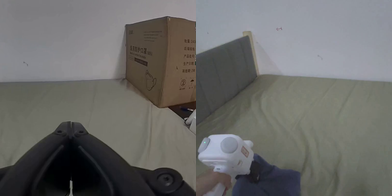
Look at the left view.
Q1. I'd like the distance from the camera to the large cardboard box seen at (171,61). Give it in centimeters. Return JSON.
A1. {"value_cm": 66.6}

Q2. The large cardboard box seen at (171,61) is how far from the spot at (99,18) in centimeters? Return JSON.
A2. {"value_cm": 74.0}

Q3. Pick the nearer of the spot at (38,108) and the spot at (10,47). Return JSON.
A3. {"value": "spot at (38,108)"}

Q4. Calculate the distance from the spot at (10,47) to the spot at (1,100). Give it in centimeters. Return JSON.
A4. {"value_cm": 57.0}

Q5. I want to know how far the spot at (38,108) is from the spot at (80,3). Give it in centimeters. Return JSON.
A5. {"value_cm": 92.3}

